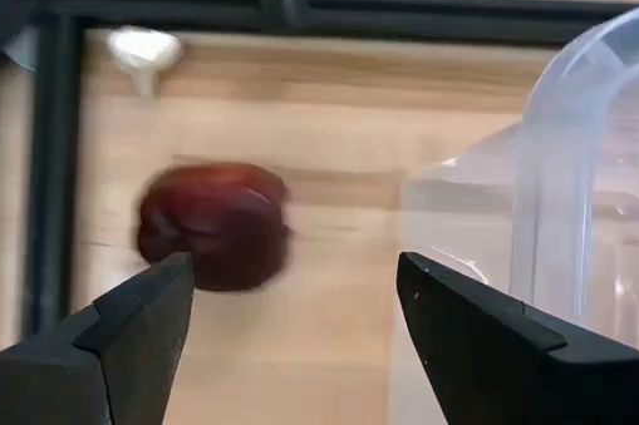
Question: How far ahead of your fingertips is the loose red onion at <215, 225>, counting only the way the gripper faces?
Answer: 0.062 meters

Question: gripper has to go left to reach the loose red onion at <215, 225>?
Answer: Yes

